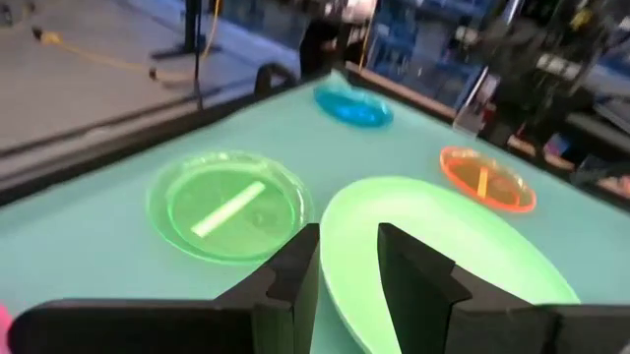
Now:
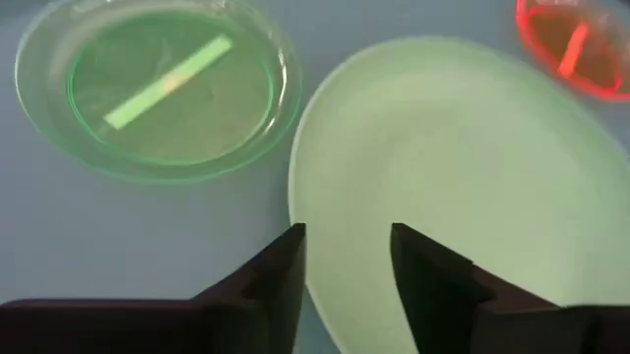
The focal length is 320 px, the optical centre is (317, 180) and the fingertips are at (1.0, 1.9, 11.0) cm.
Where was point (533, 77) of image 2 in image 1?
[456, 197]
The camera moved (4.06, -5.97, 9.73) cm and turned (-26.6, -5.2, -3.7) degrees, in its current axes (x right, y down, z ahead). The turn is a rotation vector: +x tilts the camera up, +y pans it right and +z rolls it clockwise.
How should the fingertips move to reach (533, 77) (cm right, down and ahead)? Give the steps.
Same point in image 1: (456, 197)
Lens distortion: small, but the point shifts too little to triangulate reliably
Depth by eye ≈ 23.8 cm
Right of the camera ≈ 16.2 cm
Down from the camera ≈ -7.8 cm
From the fingertips = (right, down, depth) - fingertips = (16.2, -7.8, 23.8) - (1.0, 1.9, 11.0) = (15.2, -9.7, 12.8) cm
Between the fingers? no
